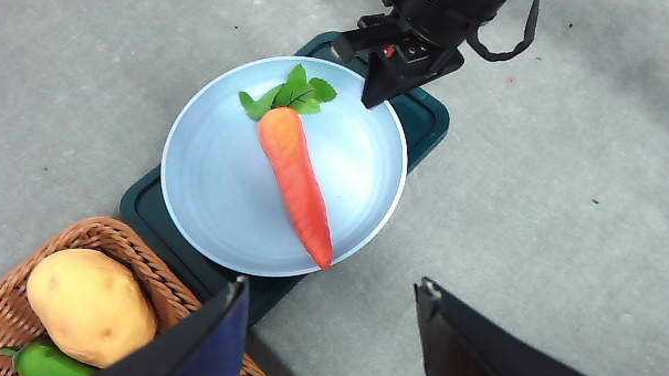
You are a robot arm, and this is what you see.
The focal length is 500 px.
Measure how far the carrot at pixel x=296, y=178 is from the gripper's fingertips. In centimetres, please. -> 27.5 cm
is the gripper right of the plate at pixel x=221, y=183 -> yes
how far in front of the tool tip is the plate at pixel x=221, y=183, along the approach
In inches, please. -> 11.8 in
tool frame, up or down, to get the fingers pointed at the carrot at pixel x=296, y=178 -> down
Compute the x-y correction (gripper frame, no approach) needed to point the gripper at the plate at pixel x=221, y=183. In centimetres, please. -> left: 9.6 cm / down: 7.0 cm
